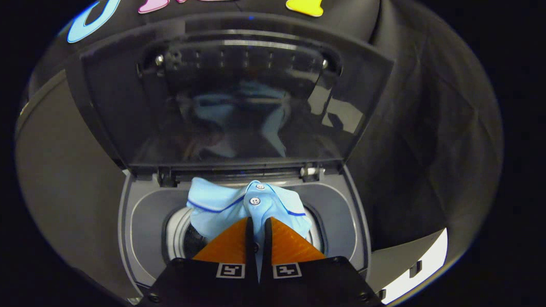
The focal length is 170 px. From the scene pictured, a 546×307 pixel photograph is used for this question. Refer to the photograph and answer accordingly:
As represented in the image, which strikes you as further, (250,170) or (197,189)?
(250,170)

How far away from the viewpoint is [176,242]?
233mm

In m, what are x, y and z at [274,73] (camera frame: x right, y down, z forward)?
(0.003, -0.098, 0.162)

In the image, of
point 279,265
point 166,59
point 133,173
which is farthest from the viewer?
point 133,173

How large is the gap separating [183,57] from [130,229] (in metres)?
0.301

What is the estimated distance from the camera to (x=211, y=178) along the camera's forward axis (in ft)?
0.847

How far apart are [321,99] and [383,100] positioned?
576 millimetres

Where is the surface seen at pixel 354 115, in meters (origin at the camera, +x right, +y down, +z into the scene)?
(0.130, -0.068, 0.237)

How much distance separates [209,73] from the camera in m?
0.145

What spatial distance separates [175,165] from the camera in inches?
9.38

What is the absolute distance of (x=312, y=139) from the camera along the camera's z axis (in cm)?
25.5

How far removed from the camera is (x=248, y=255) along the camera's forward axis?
8.0 cm

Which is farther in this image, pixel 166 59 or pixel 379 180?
pixel 379 180

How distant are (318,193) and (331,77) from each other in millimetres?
224

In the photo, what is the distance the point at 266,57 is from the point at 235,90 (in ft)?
0.177

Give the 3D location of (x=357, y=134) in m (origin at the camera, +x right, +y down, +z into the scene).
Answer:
(0.150, -0.037, 0.272)

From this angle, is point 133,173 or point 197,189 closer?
point 197,189

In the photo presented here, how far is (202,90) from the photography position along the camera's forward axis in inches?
6.24

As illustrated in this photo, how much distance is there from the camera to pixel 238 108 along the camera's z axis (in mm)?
187

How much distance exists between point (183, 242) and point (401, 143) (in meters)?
0.806

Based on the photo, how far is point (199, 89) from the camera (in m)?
0.156

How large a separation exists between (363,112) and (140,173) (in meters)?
0.406

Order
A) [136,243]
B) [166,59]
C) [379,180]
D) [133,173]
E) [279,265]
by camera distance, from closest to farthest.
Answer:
[279,265] < [166,59] < [136,243] < [133,173] < [379,180]
